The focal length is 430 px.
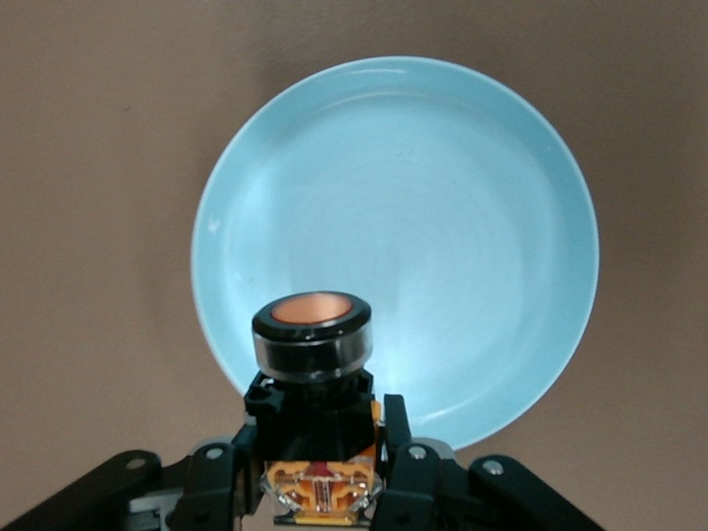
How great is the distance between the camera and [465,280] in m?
0.21

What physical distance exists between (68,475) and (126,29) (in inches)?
9.02

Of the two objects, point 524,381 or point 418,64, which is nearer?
point 418,64

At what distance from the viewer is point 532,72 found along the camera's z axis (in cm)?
20.4

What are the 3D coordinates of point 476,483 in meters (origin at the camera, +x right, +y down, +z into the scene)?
(0.030, 0.054, 0.107)

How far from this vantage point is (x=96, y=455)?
0.23 meters

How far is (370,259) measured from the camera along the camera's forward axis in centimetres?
20.9

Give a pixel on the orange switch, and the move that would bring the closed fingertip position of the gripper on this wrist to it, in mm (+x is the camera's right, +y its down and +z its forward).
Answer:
(311, 337), offset (-2, -44, -48)

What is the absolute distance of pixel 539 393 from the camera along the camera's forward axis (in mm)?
206

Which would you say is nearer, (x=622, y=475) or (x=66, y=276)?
(x=66, y=276)

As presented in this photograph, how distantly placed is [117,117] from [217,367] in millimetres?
131

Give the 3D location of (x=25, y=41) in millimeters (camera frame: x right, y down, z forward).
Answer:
(-153, -106, 197)

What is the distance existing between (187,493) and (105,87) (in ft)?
0.63

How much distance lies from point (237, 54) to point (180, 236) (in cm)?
9.1

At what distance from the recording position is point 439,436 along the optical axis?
0.22m

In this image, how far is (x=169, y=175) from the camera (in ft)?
0.68

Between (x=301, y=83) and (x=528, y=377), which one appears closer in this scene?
(x=301, y=83)

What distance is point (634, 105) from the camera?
0.679 ft
